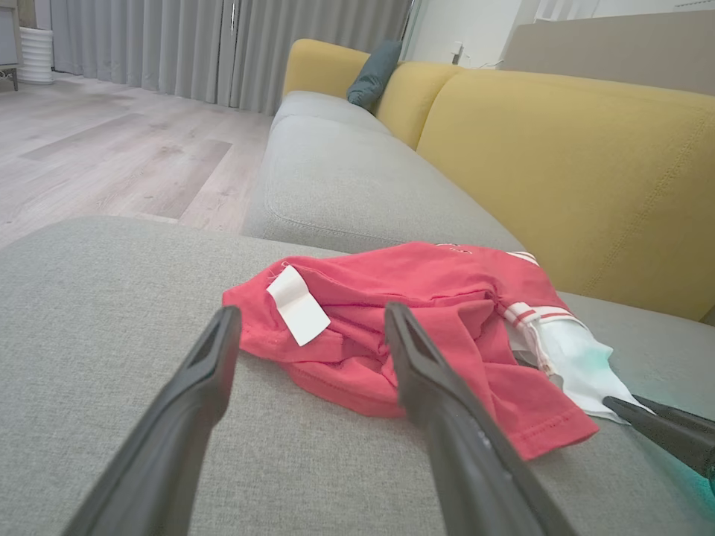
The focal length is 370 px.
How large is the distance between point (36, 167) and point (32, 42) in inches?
75.24

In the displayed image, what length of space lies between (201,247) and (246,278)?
8.3cm

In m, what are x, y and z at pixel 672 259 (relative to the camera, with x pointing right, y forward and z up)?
(0.533, 0.665, 0.014)

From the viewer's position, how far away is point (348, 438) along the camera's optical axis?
0.716 ft

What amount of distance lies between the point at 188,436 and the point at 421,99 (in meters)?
1.84

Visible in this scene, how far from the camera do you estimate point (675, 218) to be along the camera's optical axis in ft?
2.07

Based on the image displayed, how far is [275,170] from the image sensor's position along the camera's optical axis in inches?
31.43

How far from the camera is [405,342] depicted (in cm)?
8.8

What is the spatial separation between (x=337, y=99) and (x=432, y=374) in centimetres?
252.6

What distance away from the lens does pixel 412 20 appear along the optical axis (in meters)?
3.11

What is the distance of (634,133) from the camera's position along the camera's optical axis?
26.44 inches

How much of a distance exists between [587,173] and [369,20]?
3276mm

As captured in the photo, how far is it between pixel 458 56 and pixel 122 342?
2429 millimetres

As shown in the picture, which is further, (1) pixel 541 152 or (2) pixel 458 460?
(1) pixel 541 152

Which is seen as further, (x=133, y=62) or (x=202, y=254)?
(x=133, y=62)

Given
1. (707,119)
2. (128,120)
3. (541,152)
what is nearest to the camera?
(707,119)

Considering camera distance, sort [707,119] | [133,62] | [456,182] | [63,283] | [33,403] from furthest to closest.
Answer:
[133,62]
[456,182]
[707,119]
[63,283]
[33,403]

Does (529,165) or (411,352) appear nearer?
(411,352)

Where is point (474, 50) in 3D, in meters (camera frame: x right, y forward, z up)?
(0.608, 2.020, 1.143)

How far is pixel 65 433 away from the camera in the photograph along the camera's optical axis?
0.17 meters

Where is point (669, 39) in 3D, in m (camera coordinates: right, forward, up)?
(0.768, 0.966, 0.566)

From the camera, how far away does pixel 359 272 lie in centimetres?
30.3

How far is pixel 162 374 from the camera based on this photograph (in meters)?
0.22
